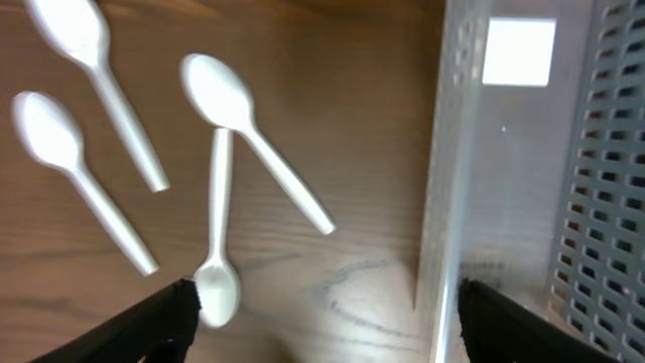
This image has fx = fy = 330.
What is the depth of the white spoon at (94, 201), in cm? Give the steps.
Actual size ≈ 16.6 cm
Edge pixels: (22, 93), (142, 273)
Apparent size = √((142 − 22)² + (273 − 93)²) = 216 px
Depth = focal length × actual size / apparent size = 330 × 16.6 / 216 = 25.4 cm
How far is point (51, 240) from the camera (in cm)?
26.8
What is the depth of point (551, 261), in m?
0.258
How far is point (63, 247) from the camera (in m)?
0.269
